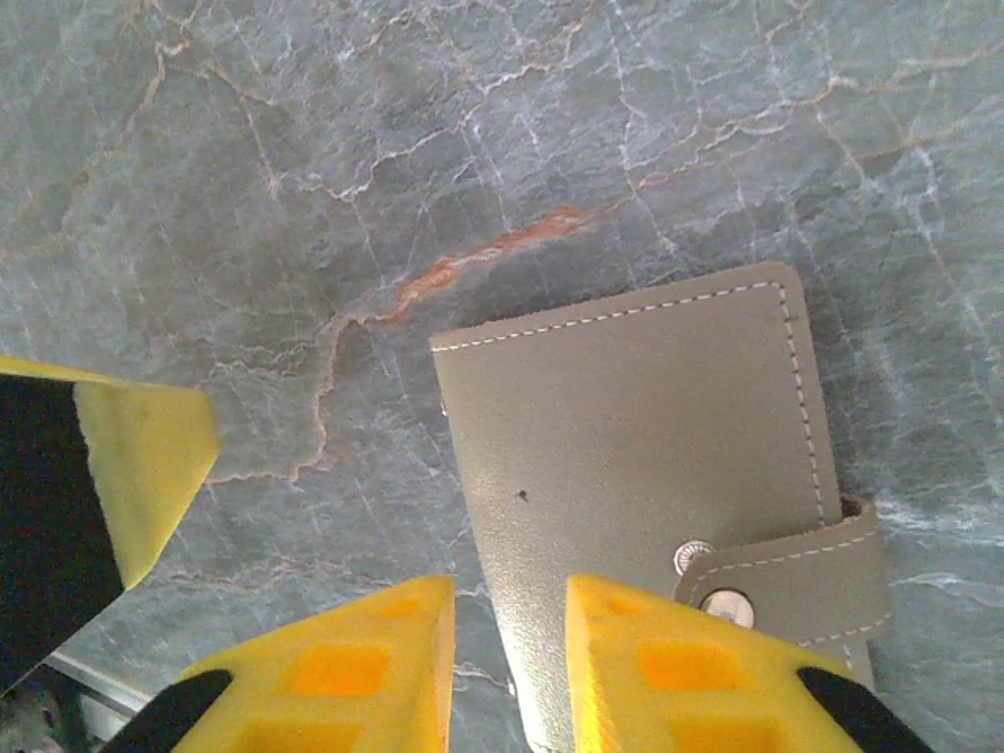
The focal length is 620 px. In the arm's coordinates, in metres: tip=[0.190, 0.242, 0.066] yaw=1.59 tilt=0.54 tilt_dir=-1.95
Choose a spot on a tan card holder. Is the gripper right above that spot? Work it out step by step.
Tan card holder: pixel (639, 430)
Where the gripper would land: (591, 512)
Error right in the picture: about 0.008 m
Error up in the picture: about 0.018 m
Picture right, in the arm's axes = (cos(yaw), sin(yaw)) = (cos(1.59), sin(1.59)) = (-0.019, 1.000)
Picture up, in the arm's axes = (-sin(yaw), cos(yaw)) = (-1.000, -0.019)
Move = error right * picture right + error up * picture up = 0.008 * (-0.019, 1.000) + 0.018 * (-1.000, -0.019) = (-0.018, 0.008) m
New position = tip + move = (0.190, 0.242) + (-0.018, 0.008) = (0.172, 0.250) m
Distance to move = sqrt((-0.018)^2 + 0.008^2) = 0.01970 m
Lined up (within 0.02 m)? 0.01970 < 0.02, so yes
